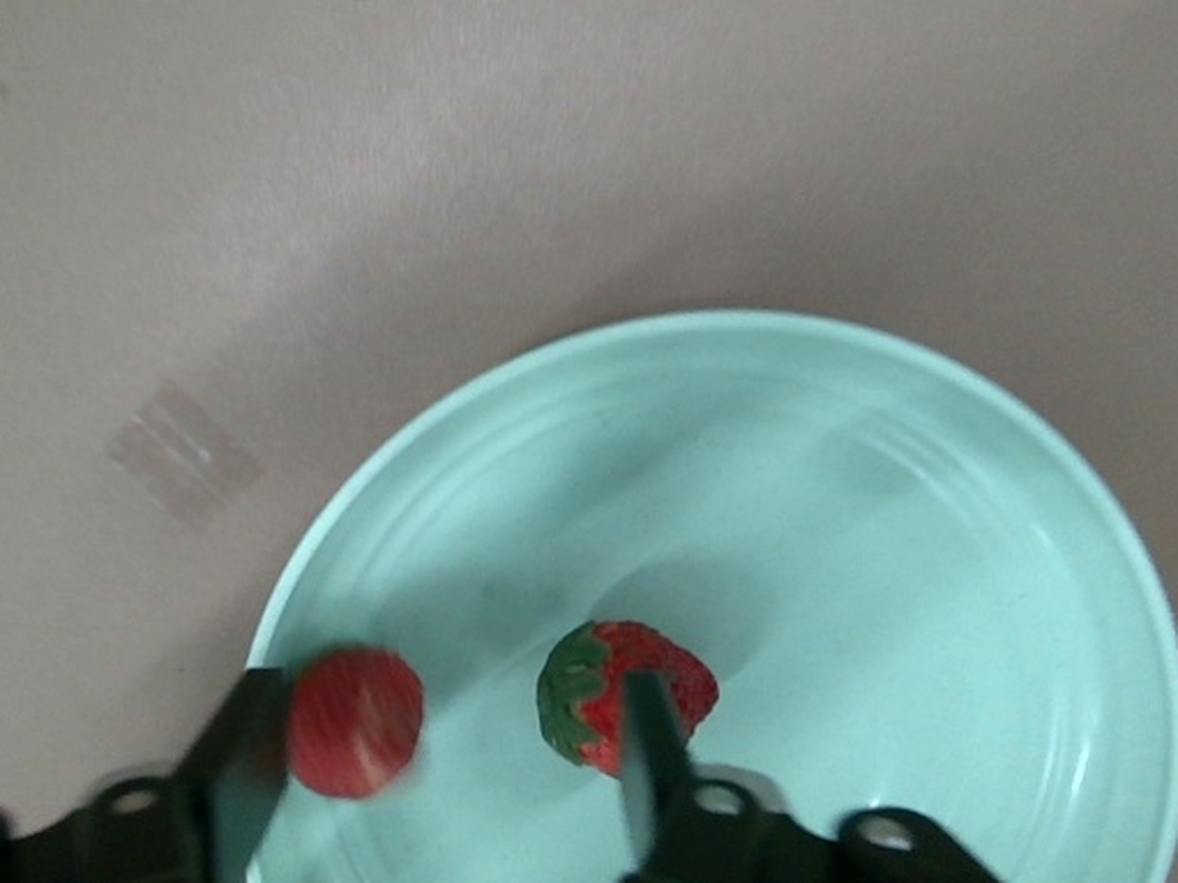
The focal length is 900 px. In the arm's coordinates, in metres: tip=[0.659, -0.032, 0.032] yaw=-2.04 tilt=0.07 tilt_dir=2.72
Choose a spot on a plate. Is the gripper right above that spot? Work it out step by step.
Plate: at (918, 595)
Going straight down, the gripper lands at: (459, 634)
Offset right in the picture ≈ 0.100 m
Offset up in the picture ≈ 0.007 m
Picture right, in the arm's axes = (cos(yaw), sin(yaw)) = (cos(-2.04), sin(-2.04)) = (-0.452, -0.892)
Picture up, in the arm's axes = (-sin(yaw), cos(yaw)) = (0.892, -0.452)
Move = offset right × picture right + offset up × picture up = 0.100 × (-0.452, -0.892) + 0.007 × (0.892, -0.452) = (-0.039, -0.092) m
New position = tip + move = (0.659, -0.032) + (-0.039, -0.092) = (0.620, -0.124) m
Length of the move = √((-0.039)² + (-0.092)²) = 0.100 m
Lined up (within 0.02 m)? 0.100 ≥ 0.02, so no
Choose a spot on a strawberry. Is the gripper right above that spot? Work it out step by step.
Strawberry: at (353, 722)
Going straight down, the gripper lands at: (459, 634)
Offset right in the picture ≈ -0.018 m
Offset up in the picture ≈ -0.004 m
Picture right, in the arm's axes = (cos(yaw), sin(yaw)) = (cos(-2.04), sin(-2.04)) = (-0.452, -0.892)
Picture up, in the arm's axes = (-sin(yaw), cos(yaw)) = (0.892, -0.452)
Move = offset right × picture right + offset up × picture up = -0.018 × (-0.452, -0.892) + (-0.004) × (0.892, -0.452) = (0.005, 0.018) m
New position = tip + move = (0.659, -0.032) + (0.005, 0.018) = (0.664, -0.014) m
Length of the move = √(0.005² + 0.018²) = 0.019 m
Lined up (within 0.02 m)? 0.019 < 0.02, so yes
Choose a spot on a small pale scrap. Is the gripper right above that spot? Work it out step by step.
Small pale scrap: at (185, 457)
Going straight down, the gripper lands at: (459, 634)
Offset right in the picture ≈ -0.061 m
Offset up in the picture ≈ 0.039 m
Picture right, in the arm's axes = (cos(yaw), sin(yaw)) = (cos(-2.04), sin(-2.04)) = (-0.452, -0.892)
Picture up, in the arm's axes = (-sin(yaw), cos(yaw)) = (0.892, -0.452)
Move = offset right × picture right + offset up × picture up = -0.061 × (-0.452, -0.892) + 0.039 × (0.892, -0.452) = (0.062, 0.037) m
New position = tip + move = (0.659, -0.032) + (0.062, 0.037) = (0.721, 0.005) m
Length of the move = √(0.062² + 0.037²) = 0.072 m
Lined up (within 0.02 m)? 0.072 ≥ 0.02, so no
